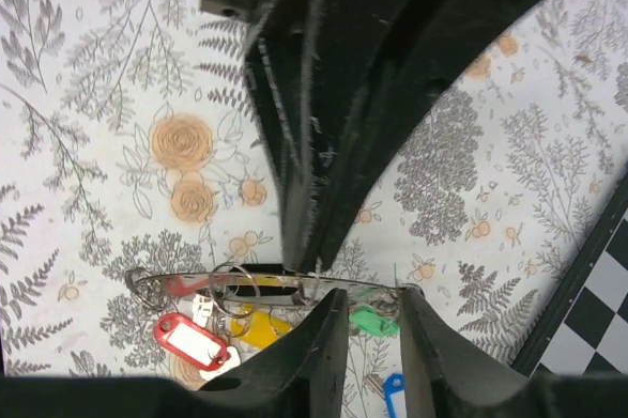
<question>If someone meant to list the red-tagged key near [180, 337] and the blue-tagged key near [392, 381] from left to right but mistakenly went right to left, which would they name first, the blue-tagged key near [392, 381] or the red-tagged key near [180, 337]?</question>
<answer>The blue-tagged key.</answer>
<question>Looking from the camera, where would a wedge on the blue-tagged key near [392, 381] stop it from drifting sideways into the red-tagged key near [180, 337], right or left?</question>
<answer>Left.</answer>
